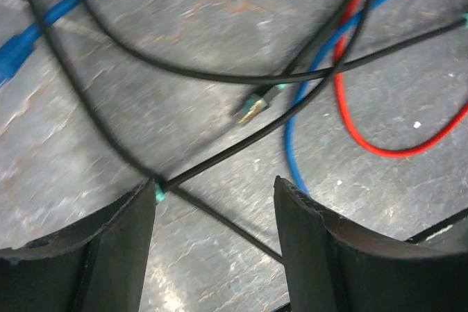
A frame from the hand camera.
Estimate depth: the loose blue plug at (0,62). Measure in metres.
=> 0.16
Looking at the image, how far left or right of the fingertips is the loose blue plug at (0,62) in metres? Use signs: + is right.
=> -0.11
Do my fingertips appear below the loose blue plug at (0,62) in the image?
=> yes
